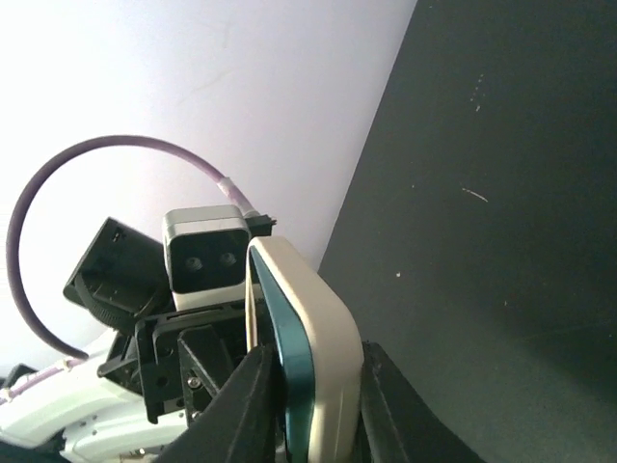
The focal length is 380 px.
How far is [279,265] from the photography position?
10.4 centimetres

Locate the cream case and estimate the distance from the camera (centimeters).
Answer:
(328, 309), 8.5 centimeters

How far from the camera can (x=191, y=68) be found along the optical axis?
0.627 m

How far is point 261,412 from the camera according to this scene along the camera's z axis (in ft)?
0.232

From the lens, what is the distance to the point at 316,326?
0.080 meters

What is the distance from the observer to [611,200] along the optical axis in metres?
0.241

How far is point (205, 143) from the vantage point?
65.8cm

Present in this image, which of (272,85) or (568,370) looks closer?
(568,370)

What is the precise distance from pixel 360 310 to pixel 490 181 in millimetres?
240

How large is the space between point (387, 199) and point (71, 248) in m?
0.536

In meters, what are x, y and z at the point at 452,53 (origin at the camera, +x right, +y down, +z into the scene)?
(0.187, -0.226, 0.471)

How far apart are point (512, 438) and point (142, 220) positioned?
0.613m

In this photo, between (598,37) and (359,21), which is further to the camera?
(359,21)

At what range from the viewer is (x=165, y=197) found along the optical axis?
2.175 feet

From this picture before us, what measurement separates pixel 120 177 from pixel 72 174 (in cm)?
7.3

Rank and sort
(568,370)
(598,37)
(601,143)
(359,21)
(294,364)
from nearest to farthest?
(294,364) < (568,370) < (601,143) < (598,37) < (359,21)

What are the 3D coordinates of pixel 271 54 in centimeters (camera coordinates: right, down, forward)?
(-5.8, -30.9, 65.2)

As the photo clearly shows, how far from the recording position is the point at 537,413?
0.807 ft
